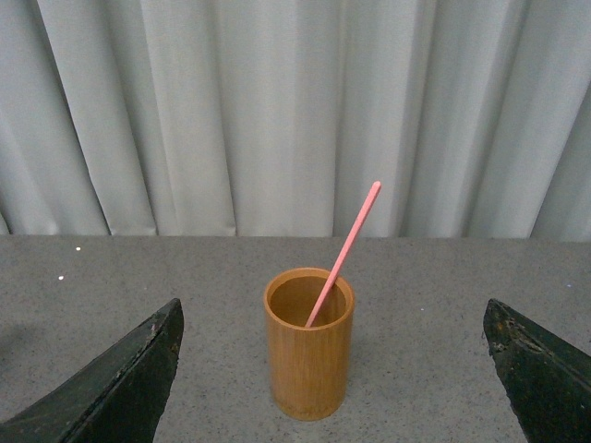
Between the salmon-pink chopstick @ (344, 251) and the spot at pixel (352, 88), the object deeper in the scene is the spot at pixel (352, 88).
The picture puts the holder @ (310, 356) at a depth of 12 inches.
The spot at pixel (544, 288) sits 21 inches from the camera.
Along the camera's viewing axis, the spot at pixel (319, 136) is 22 inches out.
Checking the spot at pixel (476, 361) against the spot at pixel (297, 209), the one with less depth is the spot at pixel (476, 361).
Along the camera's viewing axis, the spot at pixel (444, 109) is 23 inches out.
